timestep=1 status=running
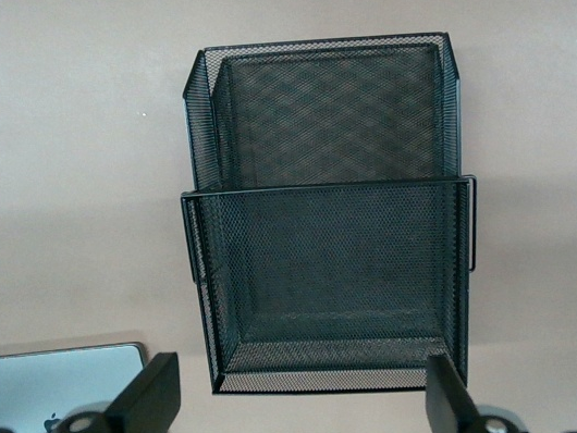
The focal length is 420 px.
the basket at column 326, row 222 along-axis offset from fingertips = 35.5cm
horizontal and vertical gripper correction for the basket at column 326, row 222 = right by 0.3cm, up by 0.7cm
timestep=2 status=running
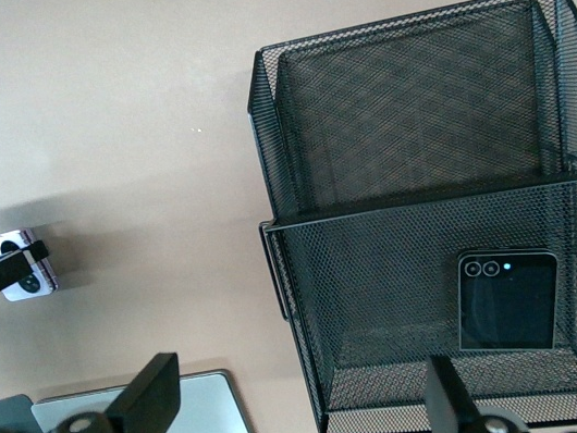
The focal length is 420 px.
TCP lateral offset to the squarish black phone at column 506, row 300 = right by 14.3cm
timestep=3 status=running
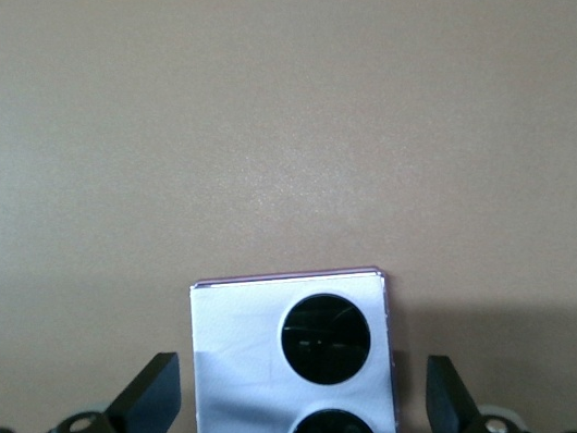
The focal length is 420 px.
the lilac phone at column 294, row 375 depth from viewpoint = 14.5cm
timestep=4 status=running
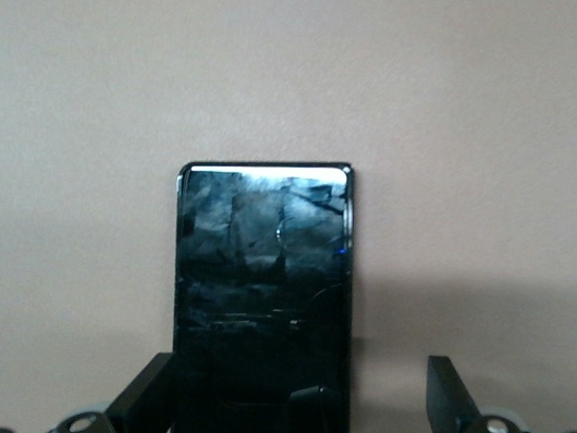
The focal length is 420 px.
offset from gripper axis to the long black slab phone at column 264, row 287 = left by 1.8cm, up by 2.9cm
